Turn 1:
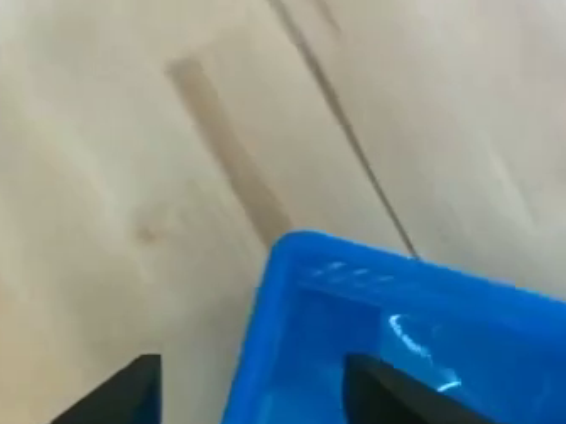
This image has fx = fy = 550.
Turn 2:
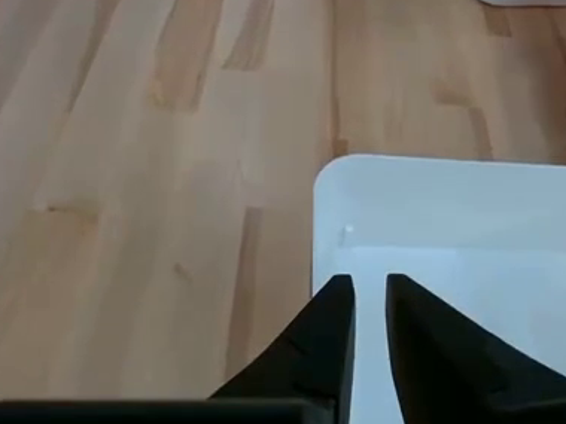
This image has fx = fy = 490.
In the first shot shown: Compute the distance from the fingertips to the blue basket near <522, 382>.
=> My estimate: 126 mm.
